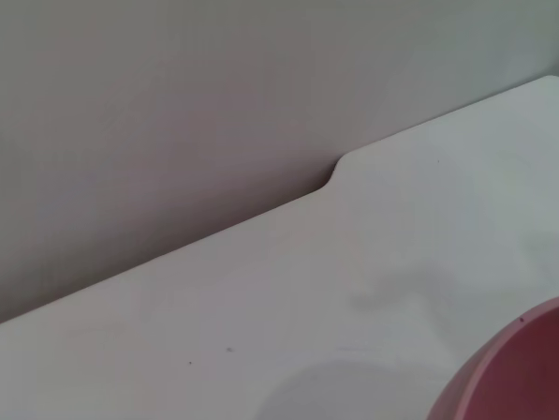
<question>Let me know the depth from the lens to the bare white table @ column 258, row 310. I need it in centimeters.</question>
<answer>35.2 cm.</answer>
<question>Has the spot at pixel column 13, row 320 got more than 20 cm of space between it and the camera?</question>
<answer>Yes.</answer>
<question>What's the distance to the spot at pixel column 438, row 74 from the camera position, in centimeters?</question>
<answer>50.4 cm.</answer>
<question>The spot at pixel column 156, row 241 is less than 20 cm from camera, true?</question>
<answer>No.</answer>
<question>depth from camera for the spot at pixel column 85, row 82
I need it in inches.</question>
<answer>10.8 in.</answer>
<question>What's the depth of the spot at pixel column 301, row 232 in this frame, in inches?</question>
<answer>16.2 in.</answer>
